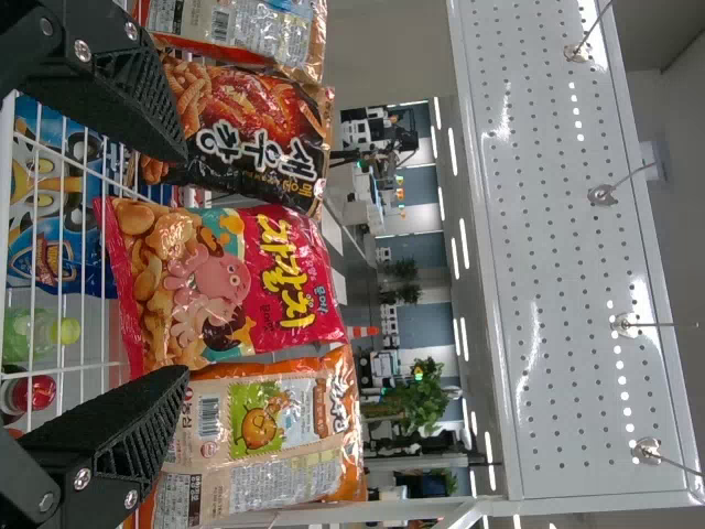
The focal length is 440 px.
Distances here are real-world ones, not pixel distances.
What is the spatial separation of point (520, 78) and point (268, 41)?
11.71 inches

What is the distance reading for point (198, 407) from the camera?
0.385m

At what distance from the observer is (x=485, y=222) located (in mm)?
488

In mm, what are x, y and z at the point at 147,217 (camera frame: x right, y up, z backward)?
(-155, 33, -318)

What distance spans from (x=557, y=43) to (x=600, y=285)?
0.292m

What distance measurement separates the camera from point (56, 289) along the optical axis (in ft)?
1.494

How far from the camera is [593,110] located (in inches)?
19.46

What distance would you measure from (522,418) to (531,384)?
0.121ft

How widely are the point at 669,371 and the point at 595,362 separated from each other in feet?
0.248

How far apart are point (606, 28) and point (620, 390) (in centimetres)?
41.8

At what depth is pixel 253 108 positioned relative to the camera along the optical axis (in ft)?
1.591

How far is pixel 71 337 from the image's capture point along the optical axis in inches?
18.53

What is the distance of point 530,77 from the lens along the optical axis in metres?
0.508

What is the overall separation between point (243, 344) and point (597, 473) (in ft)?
1.242

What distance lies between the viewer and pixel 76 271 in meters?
0.452

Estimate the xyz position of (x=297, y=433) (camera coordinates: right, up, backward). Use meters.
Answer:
(-0.059, -0.170, -0.427)

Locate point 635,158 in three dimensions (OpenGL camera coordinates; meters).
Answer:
(0.313, 0.117, -0.484)

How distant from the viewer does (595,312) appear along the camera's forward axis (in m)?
0.463
